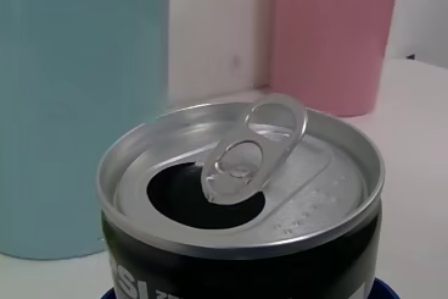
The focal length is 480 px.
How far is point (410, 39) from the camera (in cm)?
95.2
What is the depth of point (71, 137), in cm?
29.6
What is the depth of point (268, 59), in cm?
69.7
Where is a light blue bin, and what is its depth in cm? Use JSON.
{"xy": [59, 38], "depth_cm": 27.0}
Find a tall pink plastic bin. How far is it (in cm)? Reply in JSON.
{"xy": [332, 10], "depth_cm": 57.0}
